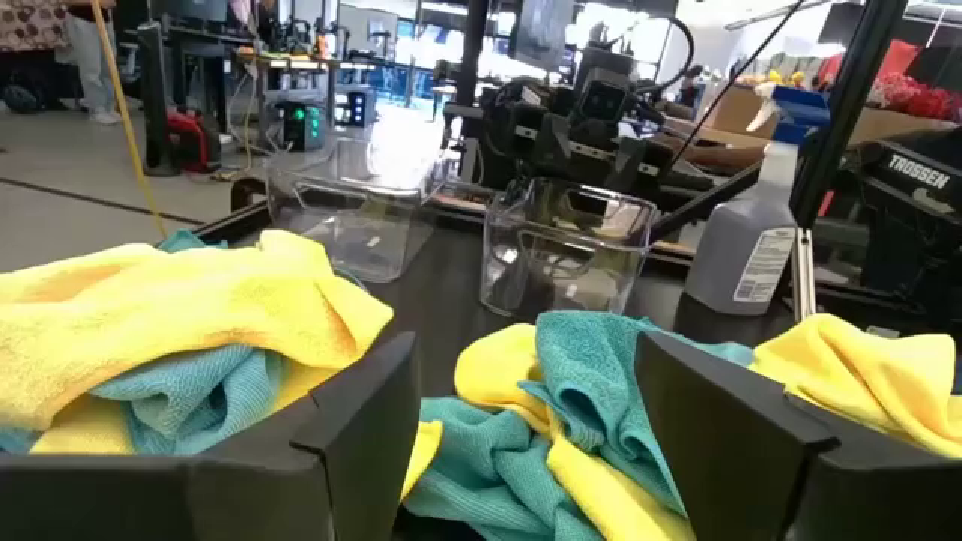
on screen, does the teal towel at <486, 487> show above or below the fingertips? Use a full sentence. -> In the picture, the teal towel at <486, 487> is below the fingertips.
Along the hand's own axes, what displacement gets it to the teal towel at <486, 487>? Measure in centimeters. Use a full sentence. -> Move the gripper 1.0 centimeters left, 15.2 centimeters down and 12.1 centimeters forward.
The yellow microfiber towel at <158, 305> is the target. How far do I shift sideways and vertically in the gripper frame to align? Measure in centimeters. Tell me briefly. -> Move 18.1 centimeters left and 4.6 centimeters down.
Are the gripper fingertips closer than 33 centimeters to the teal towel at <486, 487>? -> Yes.
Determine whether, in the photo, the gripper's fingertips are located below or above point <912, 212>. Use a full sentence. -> The gripper's fingertips appear below point <912, 212> in the photo.
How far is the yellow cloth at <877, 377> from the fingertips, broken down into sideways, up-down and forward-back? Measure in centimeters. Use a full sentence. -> Along the gripper's own axes, the yellow cloth at <877, 377> is offset from the fingertips by 26.8 centimeters right, 13.0 centimeters down and 20.2 centimeters forward.
